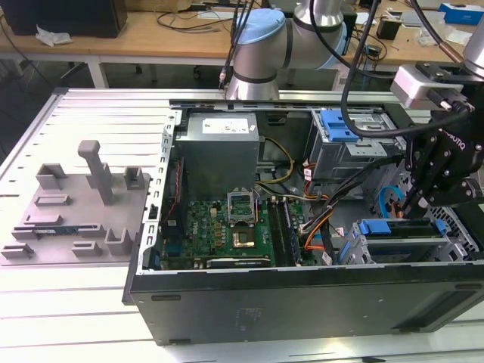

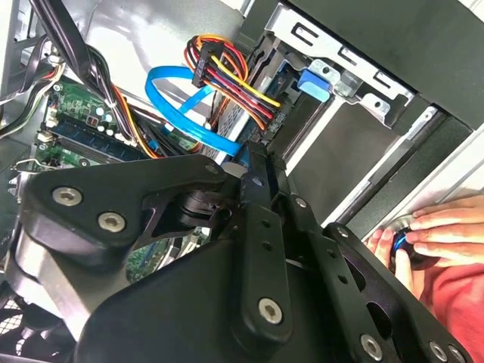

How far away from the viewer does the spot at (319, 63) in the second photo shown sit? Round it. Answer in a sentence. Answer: The spot at (319, 63) in the second photo shown has a depth from the camera of 15 cm.
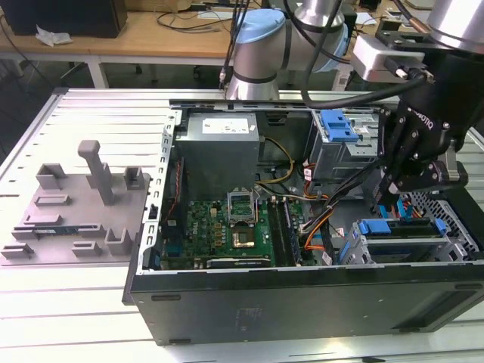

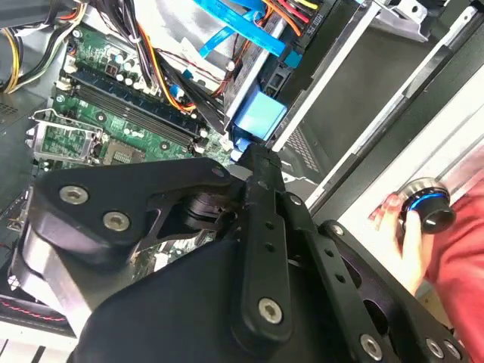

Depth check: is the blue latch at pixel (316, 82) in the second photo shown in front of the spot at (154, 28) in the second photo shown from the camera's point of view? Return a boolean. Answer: true
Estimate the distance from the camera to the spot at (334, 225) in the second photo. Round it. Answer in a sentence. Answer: The distance from the camera to the spot at (334, 225) in the second photo is 13 cm.
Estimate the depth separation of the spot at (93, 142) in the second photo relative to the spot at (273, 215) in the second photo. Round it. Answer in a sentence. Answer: The camera's distance to the spot at (93, 142) in the second photo is greater than its distance to the spot at (273, 215) in the second photo by 20 cm.
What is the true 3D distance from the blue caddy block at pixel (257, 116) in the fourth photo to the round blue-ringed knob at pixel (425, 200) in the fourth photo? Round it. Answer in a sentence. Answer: A straight line from the blue caddy block at pixel (257, 116) in the fourth photo to the round blue-ringed knob at pixel (425, 200) in the fourth photo would be 32 cm long.
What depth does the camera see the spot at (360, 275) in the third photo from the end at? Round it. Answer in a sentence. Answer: Measured from the camera, the spot at (360, 275) in the third photo from the end is 11 cm away.
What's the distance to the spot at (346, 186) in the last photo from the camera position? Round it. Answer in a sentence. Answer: Along the camera's viewing axis, the spot at (346, 186) in the last photo is 20 cm out.
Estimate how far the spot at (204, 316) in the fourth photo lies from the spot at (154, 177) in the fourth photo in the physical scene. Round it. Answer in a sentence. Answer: The distance separating the spot at (154, 177) in the fourth photo and the spot at (204, 316) in the fourth photo is roughly 4 cm.
